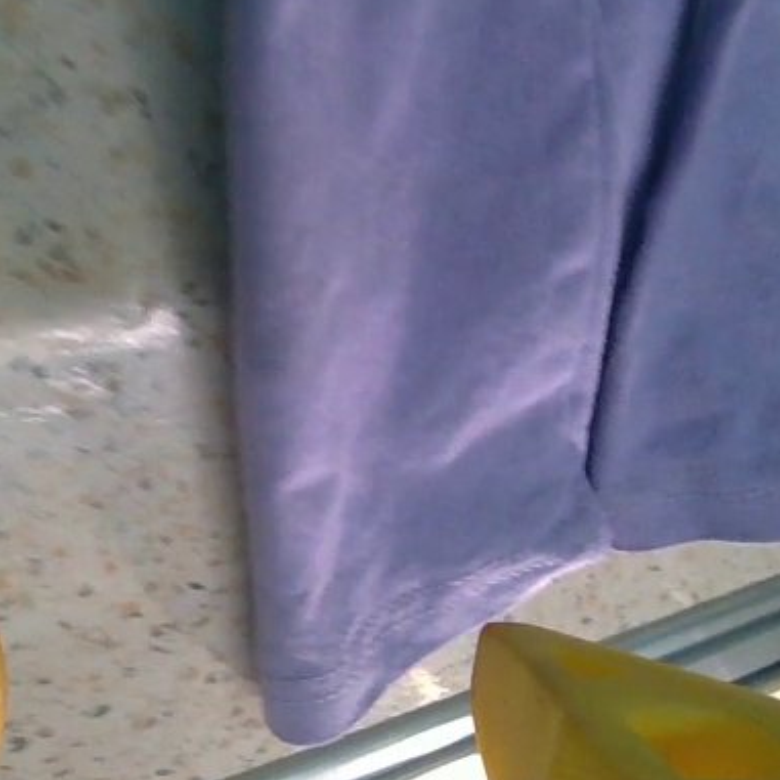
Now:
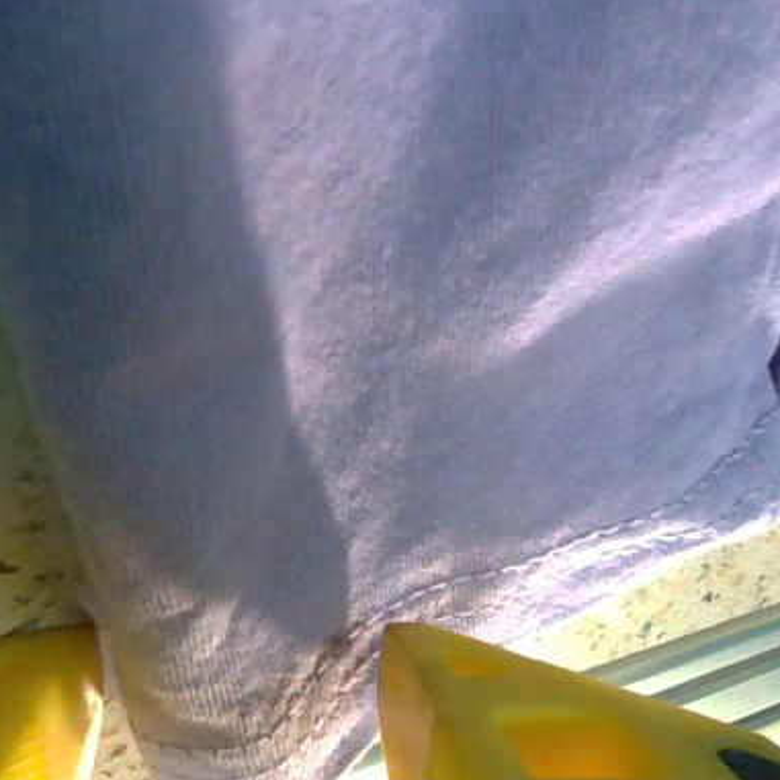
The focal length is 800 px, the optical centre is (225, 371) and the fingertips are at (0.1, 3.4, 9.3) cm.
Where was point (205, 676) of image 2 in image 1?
[309, 630]
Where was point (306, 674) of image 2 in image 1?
[350, 639]
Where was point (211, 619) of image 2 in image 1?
[311, 599]
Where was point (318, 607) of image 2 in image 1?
[356, 601]
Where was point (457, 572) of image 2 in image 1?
[425, 585]
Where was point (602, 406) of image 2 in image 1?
[493, 492]
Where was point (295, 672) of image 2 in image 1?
[346, 636]
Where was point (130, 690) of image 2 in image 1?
[265, 647]
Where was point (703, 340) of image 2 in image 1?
[540, 455]
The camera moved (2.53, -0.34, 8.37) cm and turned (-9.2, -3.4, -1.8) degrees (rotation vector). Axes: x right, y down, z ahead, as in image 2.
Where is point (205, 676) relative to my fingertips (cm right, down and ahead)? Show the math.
Match in image 1: (309, 630)
Lens distortion: small
Without the rotation = (309, 630) rotated by (9.2, 3.4, 1.8) degrees = (347, 498)
Shift in y = 498 - 676 = -178 px
Pixels from centre = 498 - 371 = 127 px
Depth = (focal length * move down - pixels from centre * move ahead) / shift = (800 * (-0.34) - 127 * 8.37) / (-178) = (-272 - 1062.99) / (-178) = -1334.99 / (-178) = 7.5 cm
Right of the camera = (x - centre x) * depth / focal length = (205 - 225) * 7.5 / 800 = -0.2 cm
Down from the camera = (y - centre y) * depth / focal length = (676 - 371) * 7.5 / 800 = 2.9 cm
Offset = (right, down, depth) - fingertips = (-0.2, 2.9, 7.5) - (0.1, 3.4, 9.3) = (-0.3, -0.5, -1.8) cm
Would the fingertips close on that exact spot? maybe
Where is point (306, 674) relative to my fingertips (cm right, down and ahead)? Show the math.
Match in image 1: (350, 639)
Lens distortion: small
Without the rotation = (350, 639) rotated by (9.2, 3.4, 1.8) degrees = (387, 509)
Shift in y = 509 - 674 = -165 px
Pixels from centre = 509 - 371 = 138 px
Depth = (focal length * move down - pixels from centre * move ahead) / shift = (800 * (-0.34) - 138 * 8.37) / (-165) = (-272 - 1155.06) / (-165) = -1427.06 / (-165) = 8.6 cm
Right of the camera = (x - centre x) * depth / focal length = (306 - 225) * 8.6 / 800 = 0.9 cm
Down from the camera = (y - centre y) * depth / focal length = (674 - 371) * 8.6 / 800 = 3.3 cm
Offset = (right, down, depth) - fingertips = (0.9, 3.3, 8.6) - (0.1, 3.4, 9.3) = (0.8, -0.1, -0.7) cm
Would the fingertips close on that exact spot? yes
